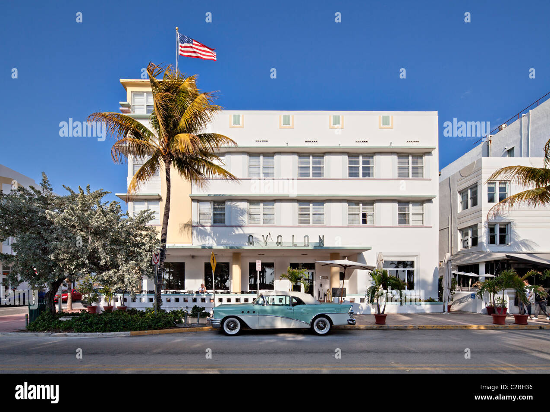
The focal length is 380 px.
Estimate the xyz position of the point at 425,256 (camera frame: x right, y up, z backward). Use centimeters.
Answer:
(947, -318, -2358)

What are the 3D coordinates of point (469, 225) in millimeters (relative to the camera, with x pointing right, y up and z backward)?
(13974, -1410, -27073)

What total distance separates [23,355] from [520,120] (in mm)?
34057

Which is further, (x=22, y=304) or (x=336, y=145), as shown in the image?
(x=22, y=304)

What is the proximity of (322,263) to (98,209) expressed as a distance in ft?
37.6

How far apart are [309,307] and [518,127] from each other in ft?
86.0

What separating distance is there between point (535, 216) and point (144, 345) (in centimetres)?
2569

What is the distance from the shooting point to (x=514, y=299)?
20.1m

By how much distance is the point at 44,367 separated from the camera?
8.46 metres

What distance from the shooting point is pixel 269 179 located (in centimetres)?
2408

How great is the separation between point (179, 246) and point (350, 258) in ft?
36.2

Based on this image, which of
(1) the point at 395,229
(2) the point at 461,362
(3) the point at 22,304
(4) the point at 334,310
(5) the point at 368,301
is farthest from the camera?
(3) the point at 22,304

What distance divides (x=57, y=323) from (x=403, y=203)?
19.8 metres

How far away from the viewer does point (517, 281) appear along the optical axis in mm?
16078

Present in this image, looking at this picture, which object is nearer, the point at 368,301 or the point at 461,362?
the point at 461,362

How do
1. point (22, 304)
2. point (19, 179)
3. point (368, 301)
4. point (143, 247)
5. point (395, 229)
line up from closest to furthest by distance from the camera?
point (143, 247), point (368, 301), point (395, 229), point (22, 304), point (19, 179)

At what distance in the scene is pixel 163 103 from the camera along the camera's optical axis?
15.5 m

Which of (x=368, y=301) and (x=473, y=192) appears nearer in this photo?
(x=368, y=301)

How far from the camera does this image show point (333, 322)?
520 inches

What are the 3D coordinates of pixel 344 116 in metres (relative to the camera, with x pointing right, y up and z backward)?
(4.50, 5.83, -24.36)

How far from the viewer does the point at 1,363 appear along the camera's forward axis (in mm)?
8942

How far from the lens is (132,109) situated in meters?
27.2

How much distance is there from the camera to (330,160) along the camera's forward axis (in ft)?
79.5
